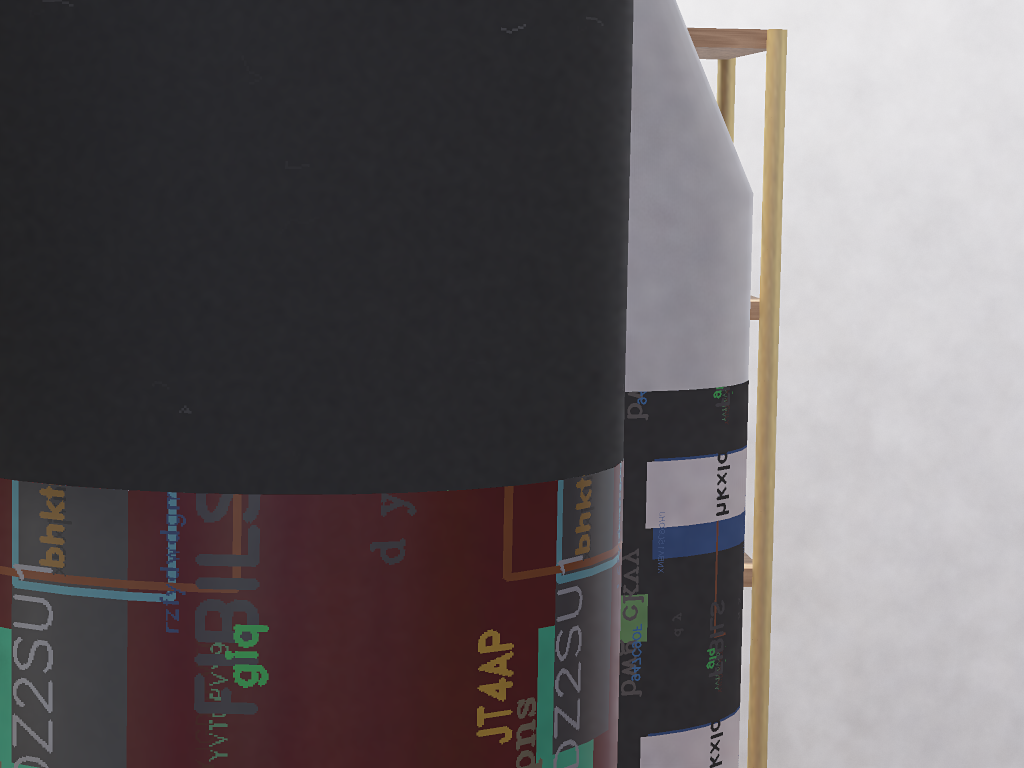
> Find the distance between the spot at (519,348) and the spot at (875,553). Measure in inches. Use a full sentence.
The straight-line distance between the spot at (519,348) and the spot at (875,553) is 90.0 in.
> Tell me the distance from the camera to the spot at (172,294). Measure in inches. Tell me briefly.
The spot at (172,294) sits 11.3 in from the camera.
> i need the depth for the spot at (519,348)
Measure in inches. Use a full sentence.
In camera coordinates, the spot at (519,348) has a depth of 11.8 in.
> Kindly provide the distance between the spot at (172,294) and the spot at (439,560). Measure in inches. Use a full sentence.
Between the spot at (172,294) and the spot at (439,560), the distance is 1.7 in.
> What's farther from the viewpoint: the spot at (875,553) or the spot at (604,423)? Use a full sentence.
Seen from the camera, of the spot at (875,553) and the spot at (604,423) the further one is the spot at (875,553).
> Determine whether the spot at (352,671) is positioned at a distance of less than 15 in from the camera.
yes
